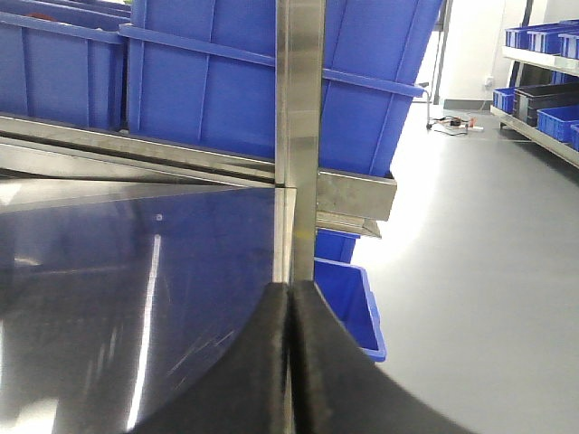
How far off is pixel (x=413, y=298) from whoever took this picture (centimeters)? 175.5 cm
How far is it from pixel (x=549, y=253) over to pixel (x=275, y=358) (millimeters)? 2363 mm
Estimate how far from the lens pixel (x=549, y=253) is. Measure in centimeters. 209.8 cm
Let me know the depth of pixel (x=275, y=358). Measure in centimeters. 8.0 cm
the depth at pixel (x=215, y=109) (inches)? 28.6 in
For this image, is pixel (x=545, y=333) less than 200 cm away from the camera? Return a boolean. true
